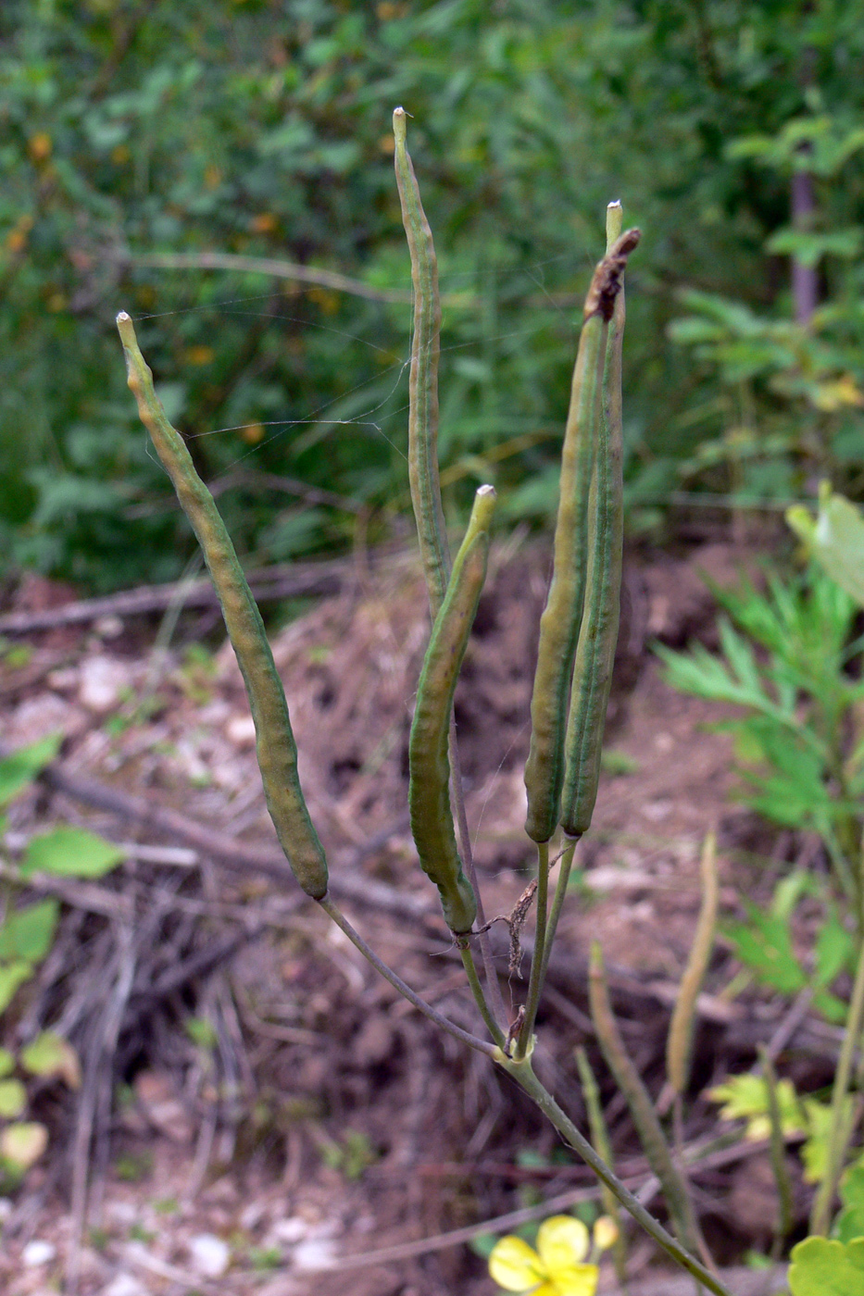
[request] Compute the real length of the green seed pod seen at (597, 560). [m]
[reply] 0.070 m
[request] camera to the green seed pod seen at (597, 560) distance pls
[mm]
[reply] 159 mm
